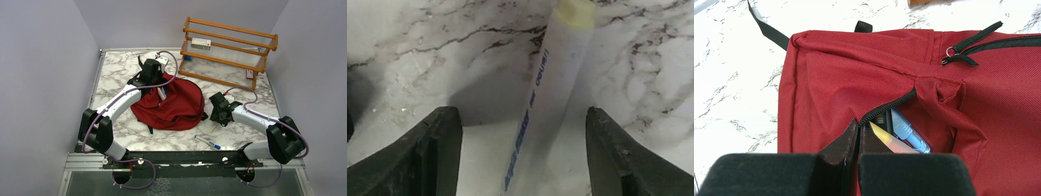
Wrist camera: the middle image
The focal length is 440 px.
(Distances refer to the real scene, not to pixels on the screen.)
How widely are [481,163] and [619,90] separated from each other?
58 mm

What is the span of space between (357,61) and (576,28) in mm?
73

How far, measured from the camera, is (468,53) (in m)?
0.14

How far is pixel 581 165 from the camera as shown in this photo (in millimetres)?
162

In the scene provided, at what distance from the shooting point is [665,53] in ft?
0.45

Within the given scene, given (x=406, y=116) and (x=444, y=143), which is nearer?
(x=444, y=143)

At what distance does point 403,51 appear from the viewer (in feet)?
0.47

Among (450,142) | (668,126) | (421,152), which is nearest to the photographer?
(421,152)

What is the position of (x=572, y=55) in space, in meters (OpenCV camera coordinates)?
(0.016, -0.013, 0.137)

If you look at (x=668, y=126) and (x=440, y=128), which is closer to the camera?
(x=440, y=128)

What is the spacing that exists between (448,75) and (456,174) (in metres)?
0.03

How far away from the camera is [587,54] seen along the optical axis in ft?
0.46

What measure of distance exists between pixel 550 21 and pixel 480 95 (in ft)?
0.12

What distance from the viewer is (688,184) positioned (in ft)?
0.27

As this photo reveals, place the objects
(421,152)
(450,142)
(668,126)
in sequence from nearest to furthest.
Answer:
1. (421,152)
2. (450,142)
3. (668,126)

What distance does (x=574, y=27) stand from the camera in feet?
0.43

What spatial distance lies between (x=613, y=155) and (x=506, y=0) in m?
0.06

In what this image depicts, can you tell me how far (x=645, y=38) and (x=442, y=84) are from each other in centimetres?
6.8

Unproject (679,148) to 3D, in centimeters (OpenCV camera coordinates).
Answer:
(5.6, 1.8, 15.5)

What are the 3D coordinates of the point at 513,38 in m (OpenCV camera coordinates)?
(-0.002, -0.019, 0.139)

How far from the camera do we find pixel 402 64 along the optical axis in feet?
0.48

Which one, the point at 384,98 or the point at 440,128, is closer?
the point at 440,128

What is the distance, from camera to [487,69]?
145 mm
